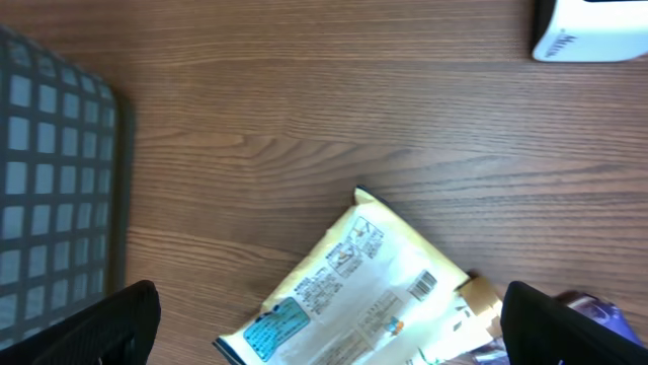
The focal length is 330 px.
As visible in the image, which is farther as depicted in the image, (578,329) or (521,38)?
(521,38)

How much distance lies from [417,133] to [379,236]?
4.47 inches

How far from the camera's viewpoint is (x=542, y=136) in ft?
1.03

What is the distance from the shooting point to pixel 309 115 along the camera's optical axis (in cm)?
36.4

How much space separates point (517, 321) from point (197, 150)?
0.38 metres

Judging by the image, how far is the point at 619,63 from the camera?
11.85 inches

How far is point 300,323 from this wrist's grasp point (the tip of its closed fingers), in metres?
0.24

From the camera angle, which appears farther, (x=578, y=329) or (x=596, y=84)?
(x=596, y=84)

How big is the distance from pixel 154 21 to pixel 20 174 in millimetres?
247

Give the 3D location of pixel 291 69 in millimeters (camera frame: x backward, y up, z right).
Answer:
(-370, 128, -38)

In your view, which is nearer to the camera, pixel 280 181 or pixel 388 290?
pixel 388 290

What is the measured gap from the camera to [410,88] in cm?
34.1

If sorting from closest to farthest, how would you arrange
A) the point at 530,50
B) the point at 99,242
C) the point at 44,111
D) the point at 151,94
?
the point at 44,111 < the point at 530,50 < the point at 99,242 < the point at 151,94

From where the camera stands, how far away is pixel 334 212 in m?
0.35

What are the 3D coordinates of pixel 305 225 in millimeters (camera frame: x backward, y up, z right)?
(-361, -46, -22)

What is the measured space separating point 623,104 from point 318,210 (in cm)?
30.5

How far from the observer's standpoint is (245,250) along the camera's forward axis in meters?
0.38

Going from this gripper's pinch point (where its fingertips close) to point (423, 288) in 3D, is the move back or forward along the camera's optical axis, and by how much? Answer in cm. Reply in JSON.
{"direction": "forward", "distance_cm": 19.9}

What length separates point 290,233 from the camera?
1.196 feet

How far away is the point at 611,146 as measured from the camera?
0.985 feet

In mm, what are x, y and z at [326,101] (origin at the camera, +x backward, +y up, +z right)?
(-360, 89, 1)

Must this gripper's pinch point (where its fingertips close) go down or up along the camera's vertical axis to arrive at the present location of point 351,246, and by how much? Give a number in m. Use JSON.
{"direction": "down", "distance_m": 0.030}

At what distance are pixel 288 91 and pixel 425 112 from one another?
15.2 cm

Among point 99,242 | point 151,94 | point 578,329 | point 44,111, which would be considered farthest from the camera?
point 151,94

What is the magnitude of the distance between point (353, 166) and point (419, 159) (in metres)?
0.07

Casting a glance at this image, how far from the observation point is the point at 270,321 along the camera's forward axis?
315mm

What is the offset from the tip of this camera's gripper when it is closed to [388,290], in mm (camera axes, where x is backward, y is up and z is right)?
(-208, -65, 59)
